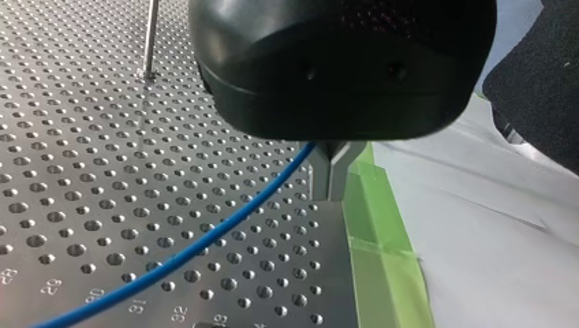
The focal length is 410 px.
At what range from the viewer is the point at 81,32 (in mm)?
452

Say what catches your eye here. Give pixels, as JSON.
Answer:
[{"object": "blue cable", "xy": [205, 239]}]

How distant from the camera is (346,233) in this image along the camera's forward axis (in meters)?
0.295

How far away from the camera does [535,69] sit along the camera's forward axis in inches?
27.68

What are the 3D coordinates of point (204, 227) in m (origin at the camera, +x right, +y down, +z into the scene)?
(-0.057, 0.032, 0.260)

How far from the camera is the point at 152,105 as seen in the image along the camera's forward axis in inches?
14.42

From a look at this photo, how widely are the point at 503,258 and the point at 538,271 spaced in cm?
3.2

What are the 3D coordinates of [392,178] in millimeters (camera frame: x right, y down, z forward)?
(93, 1, 390)

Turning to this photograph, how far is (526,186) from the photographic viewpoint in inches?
19.42

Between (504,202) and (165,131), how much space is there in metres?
0.340

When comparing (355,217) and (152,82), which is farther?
(152,82)

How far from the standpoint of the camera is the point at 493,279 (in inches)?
12.07

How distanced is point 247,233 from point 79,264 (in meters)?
0.096

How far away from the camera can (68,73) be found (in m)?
0.368

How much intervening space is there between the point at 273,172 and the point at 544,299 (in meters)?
0.222

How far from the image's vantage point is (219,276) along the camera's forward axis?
0.228 metres

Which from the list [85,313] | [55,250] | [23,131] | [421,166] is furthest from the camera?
[421,166]

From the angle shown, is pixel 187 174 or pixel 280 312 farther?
pixel 187 174
